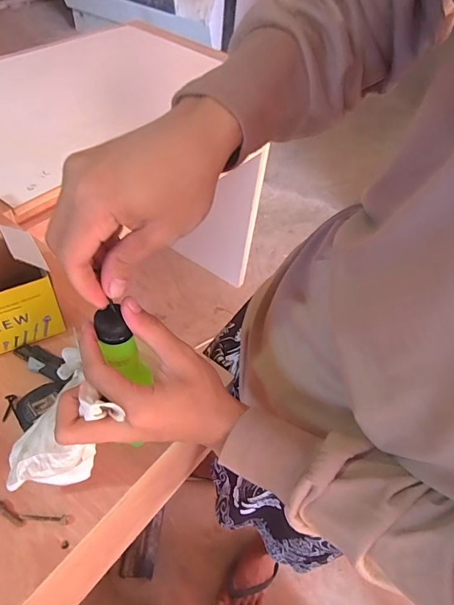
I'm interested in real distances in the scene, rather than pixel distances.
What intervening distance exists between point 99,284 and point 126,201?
69 mm

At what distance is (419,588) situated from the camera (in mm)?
258

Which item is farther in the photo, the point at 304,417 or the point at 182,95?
the point at 304,417

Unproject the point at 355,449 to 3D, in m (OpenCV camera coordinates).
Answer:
(0.099, 0.116, 0.300)

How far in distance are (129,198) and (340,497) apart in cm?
25.1

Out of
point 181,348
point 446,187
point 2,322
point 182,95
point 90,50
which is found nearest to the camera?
point 446,187

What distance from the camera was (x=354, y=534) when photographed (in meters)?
0.27

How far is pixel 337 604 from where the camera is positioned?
990mm

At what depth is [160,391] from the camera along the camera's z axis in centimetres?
29.4

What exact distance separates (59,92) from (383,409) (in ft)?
4.21

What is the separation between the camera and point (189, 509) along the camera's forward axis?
1.07 meters

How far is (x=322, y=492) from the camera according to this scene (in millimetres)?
280

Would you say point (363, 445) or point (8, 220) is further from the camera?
point (8, 220)

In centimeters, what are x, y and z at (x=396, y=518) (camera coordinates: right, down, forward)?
(11.6, 14.9, 26.0)

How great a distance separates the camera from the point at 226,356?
0.56m

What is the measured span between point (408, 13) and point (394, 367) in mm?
242

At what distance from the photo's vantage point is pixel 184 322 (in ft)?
5.40

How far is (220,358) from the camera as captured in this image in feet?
1.87

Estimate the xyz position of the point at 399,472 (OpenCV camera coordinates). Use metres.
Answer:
(0.128, 0.128, 0.288)

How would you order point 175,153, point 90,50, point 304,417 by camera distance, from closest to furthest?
point 175,153, point 304,417, point 90,50

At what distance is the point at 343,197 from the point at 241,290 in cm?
91.3

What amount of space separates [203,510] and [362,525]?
3.083 ft

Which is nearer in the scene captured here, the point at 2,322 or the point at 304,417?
the point at 304,417
